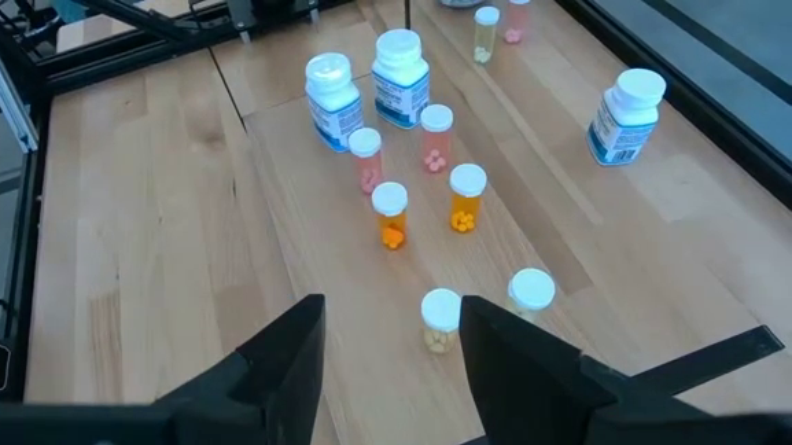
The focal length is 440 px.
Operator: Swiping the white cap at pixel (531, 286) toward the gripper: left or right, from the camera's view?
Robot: Left.
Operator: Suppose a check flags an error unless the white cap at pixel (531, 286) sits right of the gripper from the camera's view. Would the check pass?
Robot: Yes.
